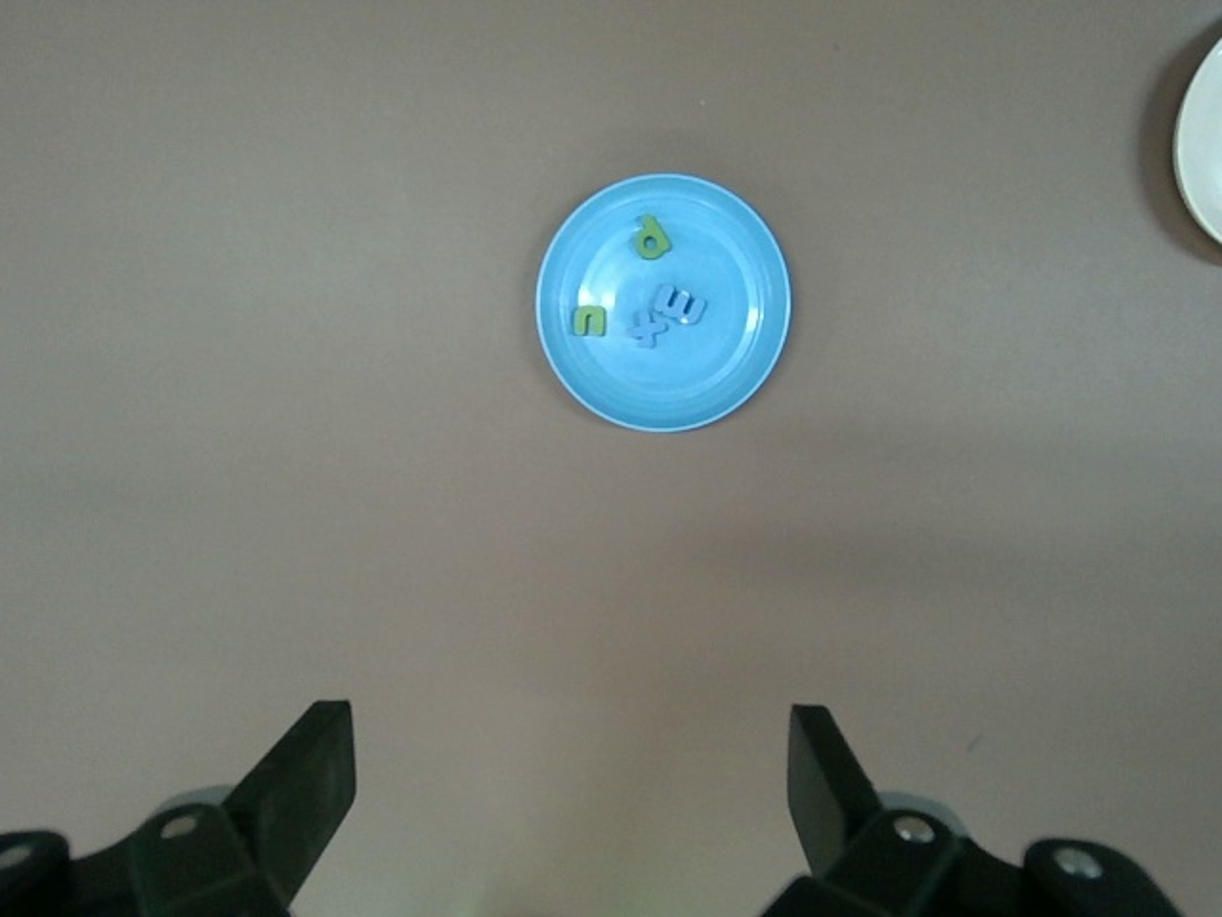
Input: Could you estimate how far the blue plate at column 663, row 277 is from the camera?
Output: Around 23.6 inches
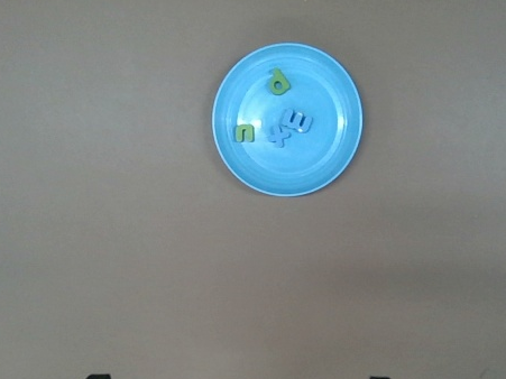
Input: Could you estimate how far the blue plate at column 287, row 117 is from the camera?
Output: Around 23.5 inches
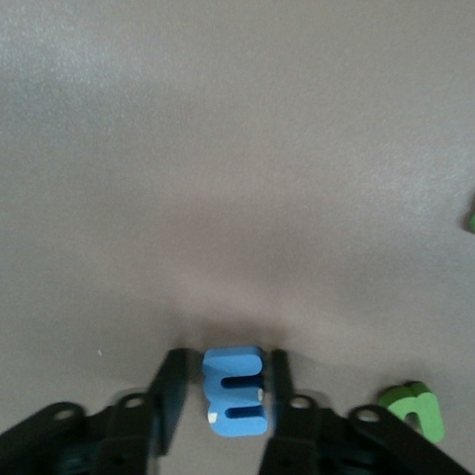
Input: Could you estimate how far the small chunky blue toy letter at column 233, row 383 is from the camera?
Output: Around 6.1 inches
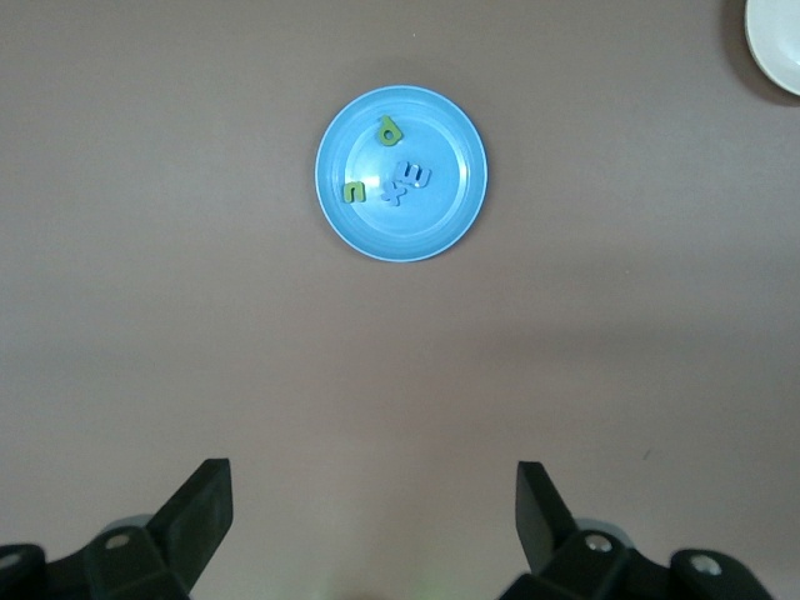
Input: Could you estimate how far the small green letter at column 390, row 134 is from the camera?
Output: Around 22.5 inches
